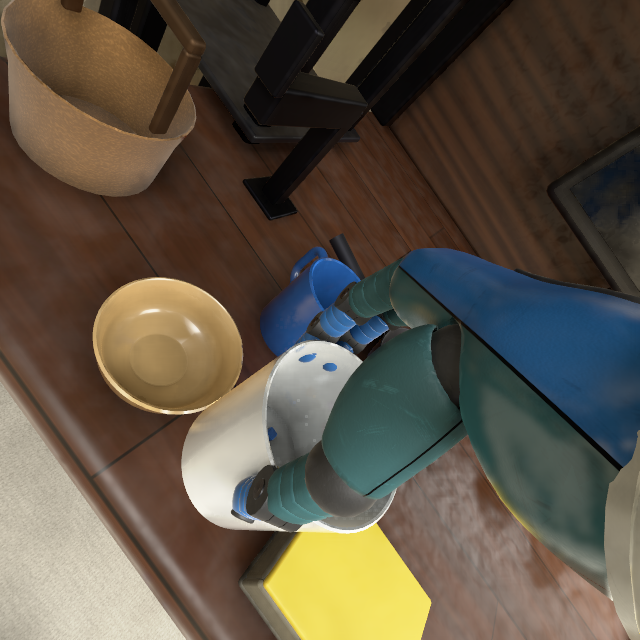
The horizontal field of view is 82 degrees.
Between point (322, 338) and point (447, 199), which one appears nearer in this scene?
point (322, 338)

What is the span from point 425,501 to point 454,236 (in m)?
0.777

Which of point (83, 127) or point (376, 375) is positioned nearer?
point (376, 375)

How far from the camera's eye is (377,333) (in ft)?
0.640

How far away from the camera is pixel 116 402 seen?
292mm

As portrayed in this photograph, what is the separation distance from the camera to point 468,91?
94.3 cm

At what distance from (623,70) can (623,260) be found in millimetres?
414

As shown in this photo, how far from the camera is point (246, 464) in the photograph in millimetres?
148

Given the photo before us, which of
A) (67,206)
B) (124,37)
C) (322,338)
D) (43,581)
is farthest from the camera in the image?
(43,581)

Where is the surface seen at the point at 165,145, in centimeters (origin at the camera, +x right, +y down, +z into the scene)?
(-14.3, -16.2, 33.7)

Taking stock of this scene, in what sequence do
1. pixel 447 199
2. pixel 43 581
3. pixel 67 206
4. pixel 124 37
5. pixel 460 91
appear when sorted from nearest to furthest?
pixel 67 206, pixel 124 37, pixel 43 581, pixel 460 91, pixel 447 199

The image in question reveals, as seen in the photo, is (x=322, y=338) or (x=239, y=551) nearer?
(x=322, y=338)

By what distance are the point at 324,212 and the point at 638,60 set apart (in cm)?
77.2

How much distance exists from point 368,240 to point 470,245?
0.540 metres

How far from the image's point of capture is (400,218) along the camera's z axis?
0.839 metres

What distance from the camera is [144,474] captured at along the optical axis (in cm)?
28.2

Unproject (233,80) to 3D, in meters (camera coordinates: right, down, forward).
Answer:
(-0.133, -0.368, 0.559)

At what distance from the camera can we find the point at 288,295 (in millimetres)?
383

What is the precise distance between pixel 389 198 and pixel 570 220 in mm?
399

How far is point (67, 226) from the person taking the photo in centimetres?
32.9

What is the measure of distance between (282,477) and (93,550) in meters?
0.974

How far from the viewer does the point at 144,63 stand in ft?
1.245

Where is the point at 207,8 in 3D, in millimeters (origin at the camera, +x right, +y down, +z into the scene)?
(-188, -520, 606)
